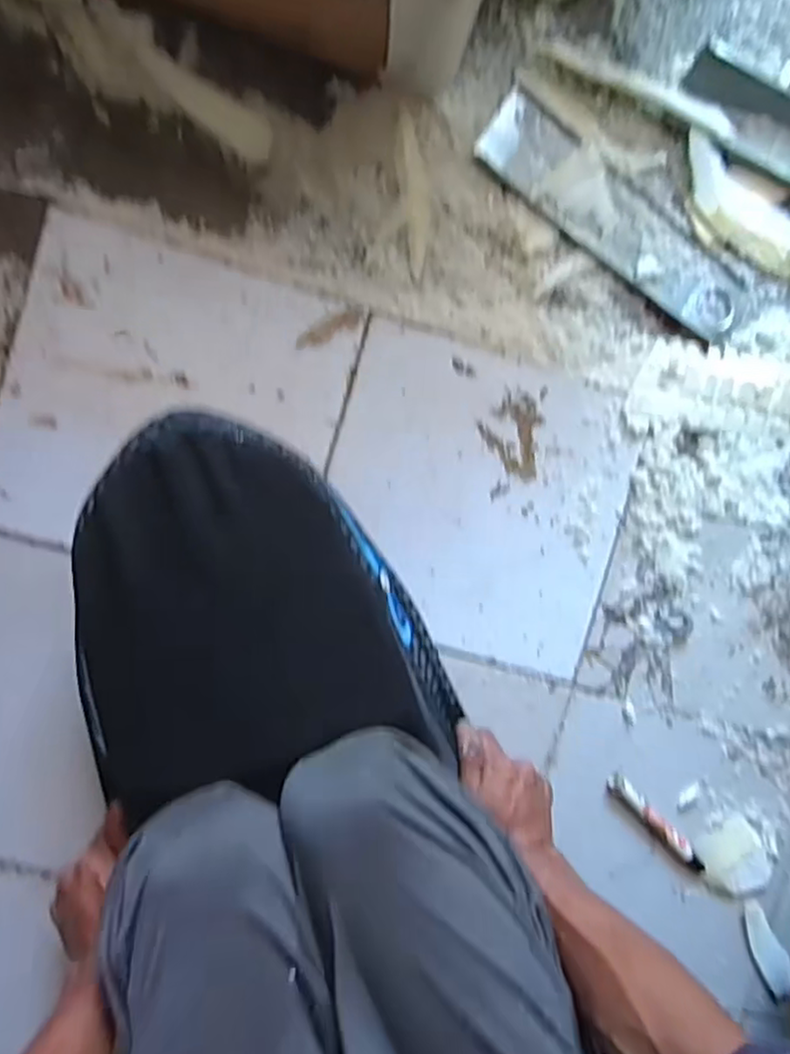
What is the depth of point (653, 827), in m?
0.700
